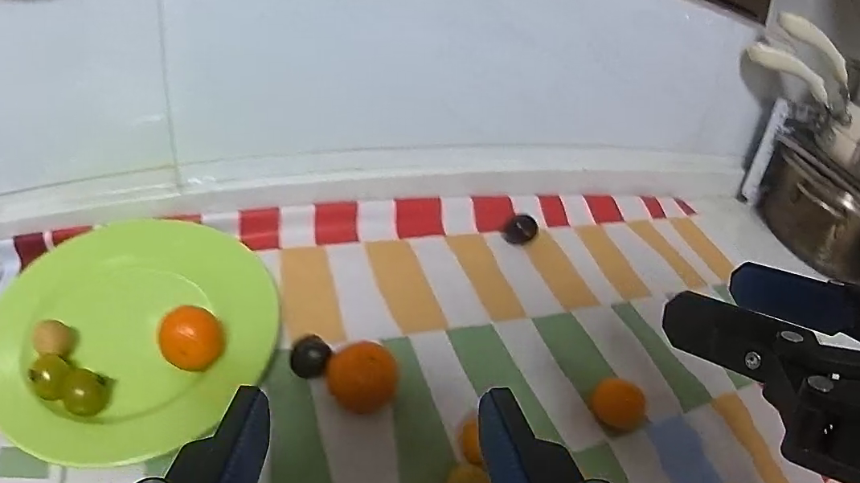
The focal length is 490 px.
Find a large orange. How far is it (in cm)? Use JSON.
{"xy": [359, 370], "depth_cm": 26.7}
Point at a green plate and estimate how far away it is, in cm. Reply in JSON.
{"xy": [113, 280], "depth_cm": 33.6}
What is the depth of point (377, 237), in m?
0.419
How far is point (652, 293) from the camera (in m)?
0.387
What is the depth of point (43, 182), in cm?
34.5
